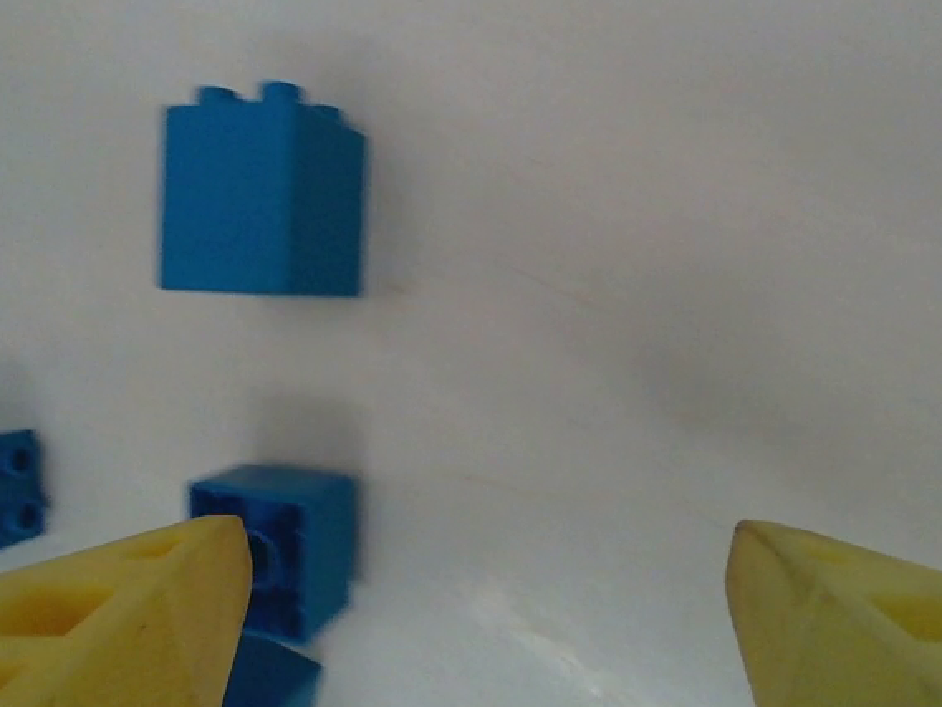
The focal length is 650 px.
Input: To grab the tall brick seen at [260, 194], should the gripper head left or right in the camera's view?
Output: left
Input: Rotating the image by a half turn, which half holds the squat brick seen at [277, 537], left or right?
Output: right
Input: If the robot shifts sideways to the camera's left, does it go toward or away from the tall brick seen at [260, 194]?
Output: toward
Input: If you cropped rows off the bottom of the photo one at a time, which of the squat brick seen at [277, 537] or the tall brick seen at [260, 194] would disappear first?
Output: the squat brick
